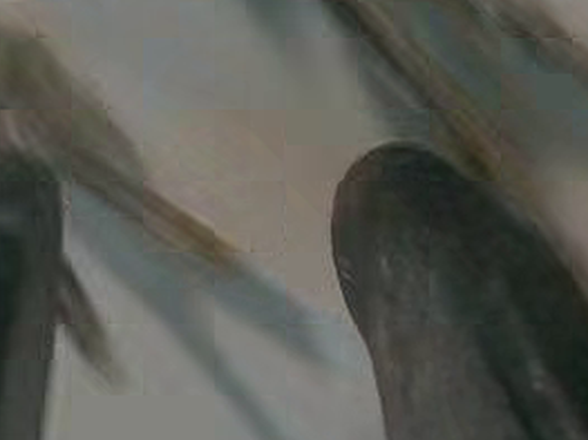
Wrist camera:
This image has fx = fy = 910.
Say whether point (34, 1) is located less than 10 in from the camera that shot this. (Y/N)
Y.
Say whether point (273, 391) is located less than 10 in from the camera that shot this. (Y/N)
Y.
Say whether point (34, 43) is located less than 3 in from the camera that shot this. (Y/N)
N.
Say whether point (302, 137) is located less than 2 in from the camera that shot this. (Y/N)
N.
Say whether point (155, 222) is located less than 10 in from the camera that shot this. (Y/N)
Y.
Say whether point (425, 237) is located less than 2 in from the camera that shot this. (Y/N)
N.
